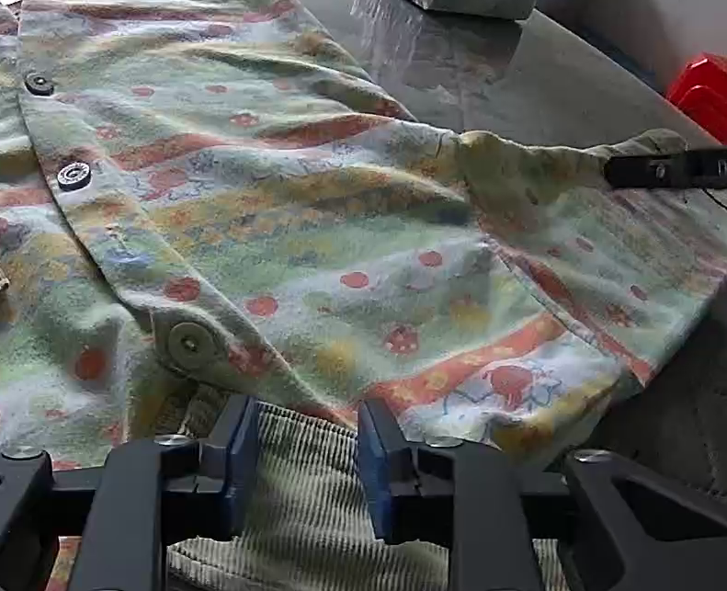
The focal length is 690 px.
(1) Looking at this photo, is pixel [579, 434] farther from the camera than pixel [144, 312]?
Solution: yes
(2) What's the distance from my viewpoint to pixel [501, 358]? In cm, please.
Solution: 22 cm
(3) Where along the depth axis is pixel [96, 188], counting from the camera? In cm, please.
Solution: 22 cm
(4) Report the depth value at pixel [342, 6]. In cm, please.
Solution: 44 cm
(5) Which is farther out, pixel [505, 577] or pixel [120, 425]?
Solution: pixel [120, 425]
(6) Please compute the straight-line distance between pixel [579, 434] and pixel [144, 312]. In cm, please.
Solution: 13 cm
